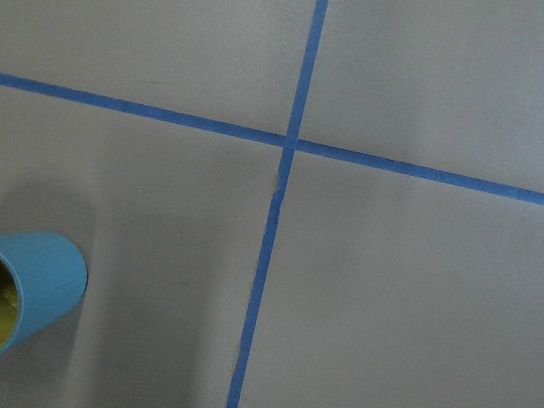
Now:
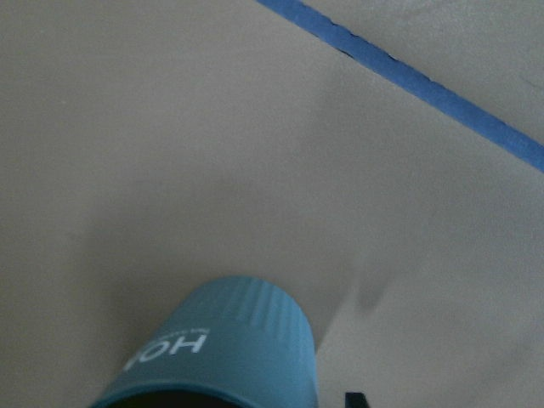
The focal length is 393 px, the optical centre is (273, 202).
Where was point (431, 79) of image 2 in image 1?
[99, 94]
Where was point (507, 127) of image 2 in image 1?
[147, 106]
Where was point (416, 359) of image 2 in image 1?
[150, 249]
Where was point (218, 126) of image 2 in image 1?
out of view
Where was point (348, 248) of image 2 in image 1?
[88, 197]
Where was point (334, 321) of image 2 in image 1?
[95, 243]
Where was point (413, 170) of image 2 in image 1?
[107, 143]
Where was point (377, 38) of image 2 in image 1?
[64, 83]
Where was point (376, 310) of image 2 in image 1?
[117, 228]
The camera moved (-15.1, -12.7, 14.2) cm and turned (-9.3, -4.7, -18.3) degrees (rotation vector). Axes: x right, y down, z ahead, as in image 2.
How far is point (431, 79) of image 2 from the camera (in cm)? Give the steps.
Same point in image 1: (99, 94)
Lens distortion: small
Corrected for the turn = (99, 94) rotated by (9.3, 4.7, 18.3) degrees = (179, -21)
Shift in x = 179 - 431 = -252 px
Pixels from centre = 179 - 273 = -94 px
Depth = (focal length * move right - pixels from centre * move ahead) / shift = (393 * (-15.1) - (-94) * 14.2) / (-252) = (-5934.3 - (-1334.8)) / (-252) = -4599.5 / (-252) = 18.3 cm
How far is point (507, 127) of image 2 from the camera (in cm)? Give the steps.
Same point in image 1: (147, 106)
Lens distortion: small
Corrected for the turn = (147, 106) rotated by (9.3, 4.7, 18.3) degrees = (223, 7)
Shift in x = 223 - 507 = -284 px
Pixels from centre = 223 - 273 = -50 px
Depth = (focal length * move right - pixels from centre * move ahead) / shift = (393 * (-15.1) - (-50) * 14.2) / (-284) = (-5934.3 - (-710)) / (-284) = -5224.3 / (-284) = 18.4 cm
